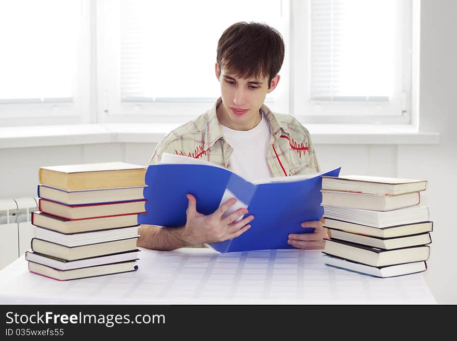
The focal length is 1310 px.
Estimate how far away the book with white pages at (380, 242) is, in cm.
225.5
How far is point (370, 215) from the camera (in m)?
2.255
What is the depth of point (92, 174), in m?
2.233
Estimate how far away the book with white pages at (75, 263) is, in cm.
224.8
